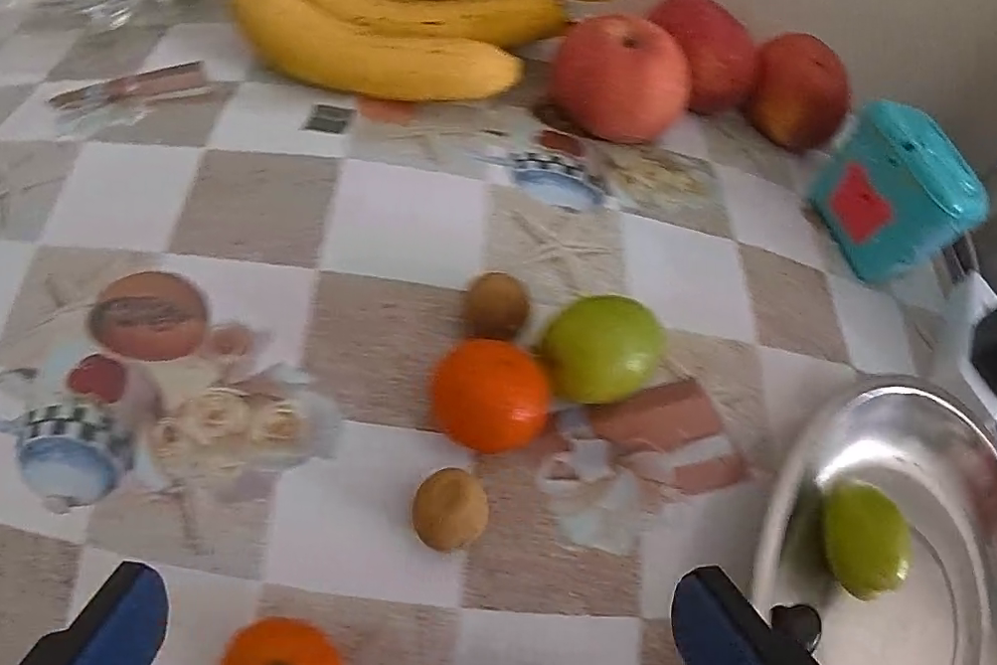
Looking at the orange fruit at x=489, y=385, how wide is it?
about 3.9 centimetres
the small brown rough-skinned round fruit at x=450, y=502, width
about 2.4 centimetres
Give me the depth of the small brown rough-skinned round fruit at x=450, y=502.
about 19.1 centimetres
Compute the depth of the orange fruit at x=489, y=385 in camera coordinates.
about 19.3 centimetres
